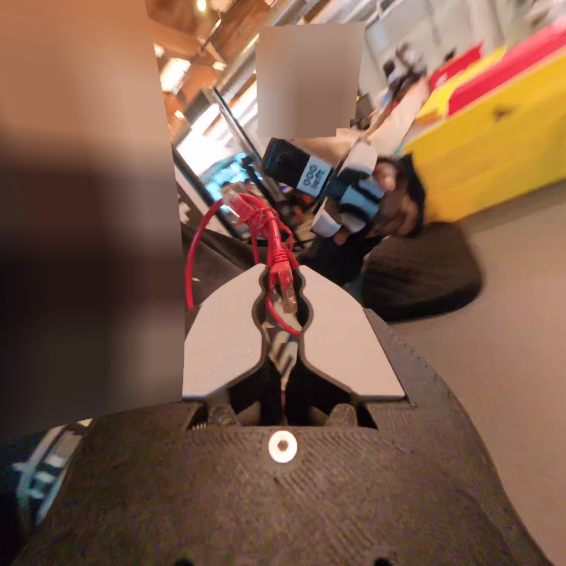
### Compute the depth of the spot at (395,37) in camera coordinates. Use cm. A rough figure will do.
474 cm

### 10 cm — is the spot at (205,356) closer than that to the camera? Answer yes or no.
yes

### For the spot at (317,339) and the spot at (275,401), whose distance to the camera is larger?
the spot at (275,401)

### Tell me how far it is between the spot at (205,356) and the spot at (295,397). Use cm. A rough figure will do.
21 cm

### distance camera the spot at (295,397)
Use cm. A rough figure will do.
25 cm

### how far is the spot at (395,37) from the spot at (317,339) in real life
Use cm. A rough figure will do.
713 cm

